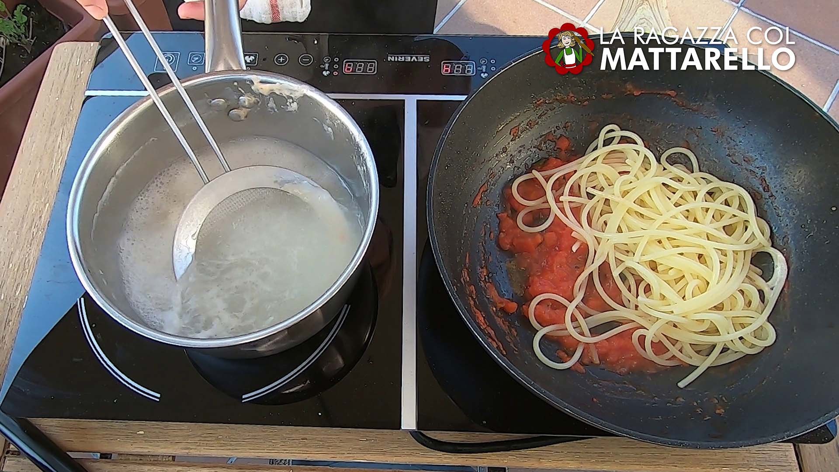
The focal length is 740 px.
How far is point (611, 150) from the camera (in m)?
0.531
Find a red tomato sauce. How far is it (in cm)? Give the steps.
Position in the image: (562, 274)
Endpoints: (508, 186), (621, 373)
Size in the image = √((621 − 508)² + (373 − 186)²) = 218 px
Actual size ≈ 14.8 cm
Depth = focal length × actual size ÷ size in the image = 740 × 14.8 ÷ 218 = 50.2 cm
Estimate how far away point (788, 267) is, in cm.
49.3
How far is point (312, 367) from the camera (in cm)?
46.0
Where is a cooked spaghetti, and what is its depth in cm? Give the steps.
Position in the image: (653, 258)
Endpoints: (532, 172), (774, 341)
Size in the image = √((774 − 532)² + (341 − 172)²) = 295 px
Actual size ≈ 20.1 cm
Depth = focal length × actual size ÷ size in the image = 740 × 20.1 ÷ 295 = 50.4 cm
